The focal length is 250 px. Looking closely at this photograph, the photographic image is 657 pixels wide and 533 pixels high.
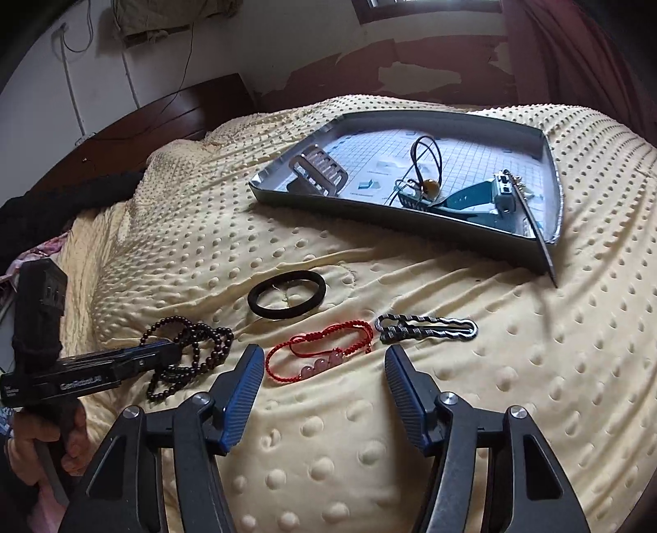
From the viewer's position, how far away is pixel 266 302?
19.1cm

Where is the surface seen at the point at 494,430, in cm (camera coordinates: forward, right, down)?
(6.0, 5.7, 4.9)

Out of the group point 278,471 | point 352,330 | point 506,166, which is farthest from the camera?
point 506,166

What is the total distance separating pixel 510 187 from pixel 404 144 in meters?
0.205

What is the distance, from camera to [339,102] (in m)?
0.524

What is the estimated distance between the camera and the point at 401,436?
90 mm

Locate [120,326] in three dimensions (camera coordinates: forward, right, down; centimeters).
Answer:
(21.7, -23.4, 4.6)

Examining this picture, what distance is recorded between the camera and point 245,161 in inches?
17.03

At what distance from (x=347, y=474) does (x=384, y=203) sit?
23.0 centimetres

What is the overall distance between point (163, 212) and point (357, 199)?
36.1 centimetres

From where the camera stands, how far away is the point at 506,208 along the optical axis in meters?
0.138

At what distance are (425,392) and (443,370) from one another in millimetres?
33

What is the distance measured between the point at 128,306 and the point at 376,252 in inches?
10.58

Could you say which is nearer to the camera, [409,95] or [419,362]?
[419,362]

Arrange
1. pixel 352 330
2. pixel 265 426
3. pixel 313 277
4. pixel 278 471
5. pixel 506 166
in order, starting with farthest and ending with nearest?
pixel 506 166
pixel 313 277
pixel 352 330
pixel 265 426
pixel 278 471

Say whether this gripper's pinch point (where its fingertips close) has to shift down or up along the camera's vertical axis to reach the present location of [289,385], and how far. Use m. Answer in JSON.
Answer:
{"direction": "down", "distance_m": 0.020}

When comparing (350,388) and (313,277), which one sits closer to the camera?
(350,388)

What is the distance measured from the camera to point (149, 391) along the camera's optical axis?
0.516 feet

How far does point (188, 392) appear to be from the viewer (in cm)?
15.0

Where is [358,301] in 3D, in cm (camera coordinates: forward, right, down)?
(16.1, 2.2, 1.0)

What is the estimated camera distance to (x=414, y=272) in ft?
0.537

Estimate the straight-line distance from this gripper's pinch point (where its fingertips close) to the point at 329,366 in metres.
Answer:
0.013

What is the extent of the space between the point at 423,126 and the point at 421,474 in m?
0.416

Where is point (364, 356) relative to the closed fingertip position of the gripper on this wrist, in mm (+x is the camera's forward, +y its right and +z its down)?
(4, 21, 2)

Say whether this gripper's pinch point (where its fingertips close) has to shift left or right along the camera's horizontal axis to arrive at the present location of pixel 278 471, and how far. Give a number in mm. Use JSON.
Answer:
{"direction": "left", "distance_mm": 22}

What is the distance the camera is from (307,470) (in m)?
0.089

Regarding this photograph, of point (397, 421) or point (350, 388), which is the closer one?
point (397, 421)
